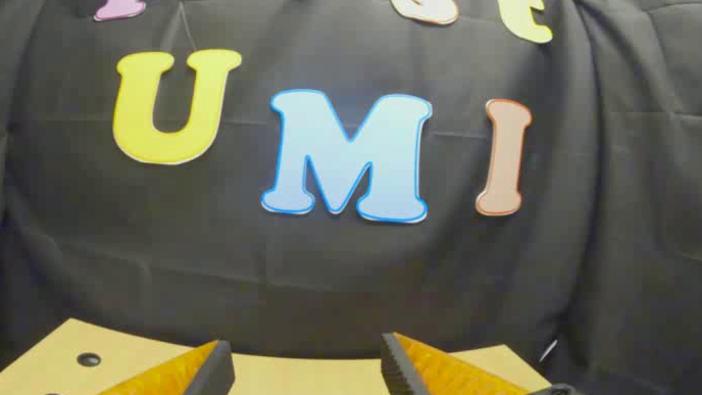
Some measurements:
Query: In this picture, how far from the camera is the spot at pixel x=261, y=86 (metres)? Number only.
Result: 0.678
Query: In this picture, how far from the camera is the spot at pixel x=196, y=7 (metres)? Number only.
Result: 0.627
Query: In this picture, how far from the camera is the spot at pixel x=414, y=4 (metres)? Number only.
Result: 0.675
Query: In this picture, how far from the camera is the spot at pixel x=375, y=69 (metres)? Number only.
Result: 0.705
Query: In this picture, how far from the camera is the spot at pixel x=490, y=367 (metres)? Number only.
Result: 0.687
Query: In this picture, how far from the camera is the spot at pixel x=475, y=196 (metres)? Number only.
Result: 0.774
